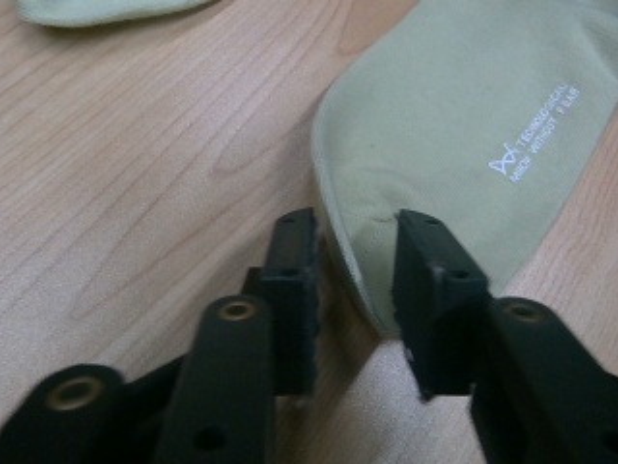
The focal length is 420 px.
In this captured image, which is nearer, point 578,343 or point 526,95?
point 578,343

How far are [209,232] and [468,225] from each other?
0.237 feet

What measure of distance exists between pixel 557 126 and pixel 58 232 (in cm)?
15.1

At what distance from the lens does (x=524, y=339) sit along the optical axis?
6.1cm

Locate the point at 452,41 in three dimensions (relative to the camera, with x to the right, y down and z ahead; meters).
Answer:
(0.050, -0.066, 0.145)

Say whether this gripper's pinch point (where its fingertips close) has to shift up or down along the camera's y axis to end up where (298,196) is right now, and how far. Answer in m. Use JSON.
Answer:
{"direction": "up", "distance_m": 0.018}

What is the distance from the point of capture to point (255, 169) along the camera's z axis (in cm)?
11.8

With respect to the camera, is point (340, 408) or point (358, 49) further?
point (358, 49)

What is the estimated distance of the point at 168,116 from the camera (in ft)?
0.391

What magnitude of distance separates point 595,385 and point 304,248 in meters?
0.049

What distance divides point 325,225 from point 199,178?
0.130ft

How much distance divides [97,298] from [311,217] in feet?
0.181

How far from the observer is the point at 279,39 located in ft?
0.440

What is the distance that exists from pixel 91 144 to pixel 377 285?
84 millimetres

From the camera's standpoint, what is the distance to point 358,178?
111 mm

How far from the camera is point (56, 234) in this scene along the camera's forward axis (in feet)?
0.342

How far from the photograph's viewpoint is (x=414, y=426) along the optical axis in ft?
0.334

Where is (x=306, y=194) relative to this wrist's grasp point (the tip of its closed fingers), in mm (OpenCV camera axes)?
(-13, -18, 5)

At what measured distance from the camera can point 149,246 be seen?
107 millimetres

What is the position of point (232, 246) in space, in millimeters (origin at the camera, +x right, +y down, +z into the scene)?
(-20, 4, 110)

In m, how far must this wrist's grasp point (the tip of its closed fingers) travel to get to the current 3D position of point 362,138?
0.037

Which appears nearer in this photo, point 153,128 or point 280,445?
point 280,445

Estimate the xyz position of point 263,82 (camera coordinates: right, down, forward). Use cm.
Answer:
(-1.4, -4.6, 12.8)

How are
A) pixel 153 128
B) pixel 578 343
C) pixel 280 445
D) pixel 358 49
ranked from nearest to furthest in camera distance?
pixel 578 343, pixel 280 445, pixel 153 128, pixel 358 49

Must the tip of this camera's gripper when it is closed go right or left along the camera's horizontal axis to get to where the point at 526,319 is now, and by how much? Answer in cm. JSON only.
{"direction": "right", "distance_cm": 2.3}

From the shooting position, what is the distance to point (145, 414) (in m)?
0.063

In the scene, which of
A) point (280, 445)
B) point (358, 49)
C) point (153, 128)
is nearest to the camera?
point (280, 445)
